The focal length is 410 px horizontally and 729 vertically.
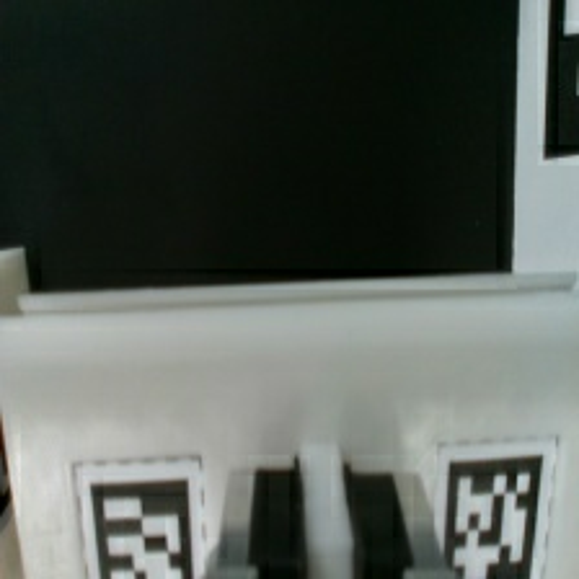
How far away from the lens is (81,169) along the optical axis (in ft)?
0.452

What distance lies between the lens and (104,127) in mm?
137

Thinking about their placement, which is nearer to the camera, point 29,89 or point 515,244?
point 29,89

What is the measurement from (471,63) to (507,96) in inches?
0.61

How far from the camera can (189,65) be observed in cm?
13.6

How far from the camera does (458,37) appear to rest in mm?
142

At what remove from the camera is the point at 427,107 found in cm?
14.4

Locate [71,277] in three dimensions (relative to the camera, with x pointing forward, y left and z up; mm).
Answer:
(142, 77, 1)

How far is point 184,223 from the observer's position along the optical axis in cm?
14.3

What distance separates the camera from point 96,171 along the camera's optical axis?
0.453 feet

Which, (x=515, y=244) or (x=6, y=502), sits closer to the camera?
(x=6, y=502)

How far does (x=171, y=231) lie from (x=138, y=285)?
1.6 centimetres

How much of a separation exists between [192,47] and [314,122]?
0.141 feet

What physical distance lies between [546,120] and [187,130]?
128 mm

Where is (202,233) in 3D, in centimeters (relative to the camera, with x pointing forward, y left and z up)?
(14.4, 3.2, 1.0)

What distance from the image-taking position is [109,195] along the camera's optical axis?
13.9 centimetres

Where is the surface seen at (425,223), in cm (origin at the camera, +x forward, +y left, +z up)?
(15.0, -4.8, 1.3)

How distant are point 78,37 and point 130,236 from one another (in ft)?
0.128

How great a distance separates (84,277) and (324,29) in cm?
9.6

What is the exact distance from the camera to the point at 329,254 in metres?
0.148
